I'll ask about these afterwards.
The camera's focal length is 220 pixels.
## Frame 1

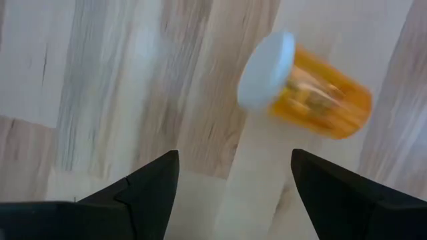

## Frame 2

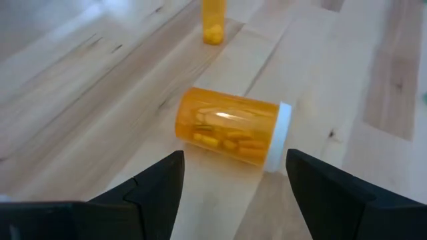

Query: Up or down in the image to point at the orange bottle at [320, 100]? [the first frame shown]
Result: Up
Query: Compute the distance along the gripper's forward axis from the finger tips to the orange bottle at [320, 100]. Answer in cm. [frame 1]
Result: 2.3 centimeters
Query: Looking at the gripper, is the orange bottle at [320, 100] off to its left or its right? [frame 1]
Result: Right
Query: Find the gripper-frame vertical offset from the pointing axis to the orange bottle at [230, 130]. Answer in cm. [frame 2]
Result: Up 0.6 centimeters
